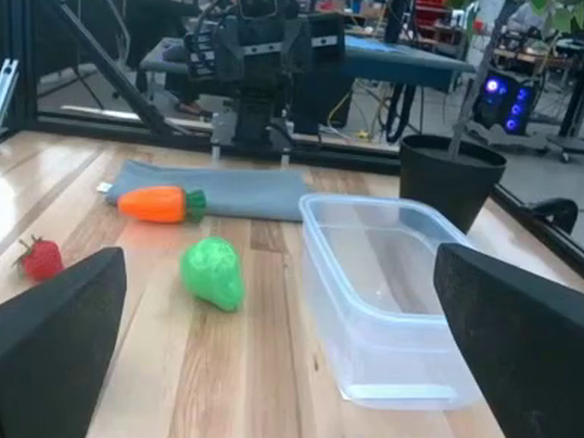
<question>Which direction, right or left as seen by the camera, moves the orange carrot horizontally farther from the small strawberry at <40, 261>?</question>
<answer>right</answer>
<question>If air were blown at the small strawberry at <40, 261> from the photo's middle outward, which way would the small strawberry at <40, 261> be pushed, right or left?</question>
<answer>left</answer>
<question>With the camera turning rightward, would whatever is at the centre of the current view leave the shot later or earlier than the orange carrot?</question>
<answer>later</answer>
